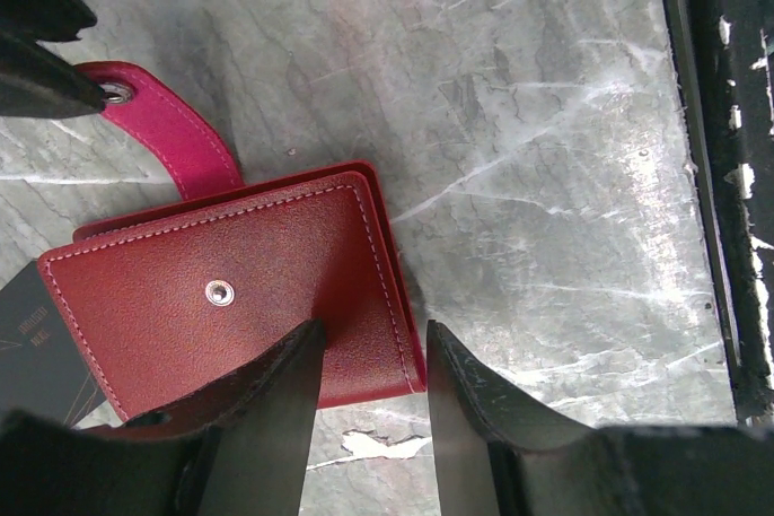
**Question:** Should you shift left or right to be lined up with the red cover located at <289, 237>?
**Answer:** Left

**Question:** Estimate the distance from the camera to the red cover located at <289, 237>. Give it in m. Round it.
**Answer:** 0.14 m

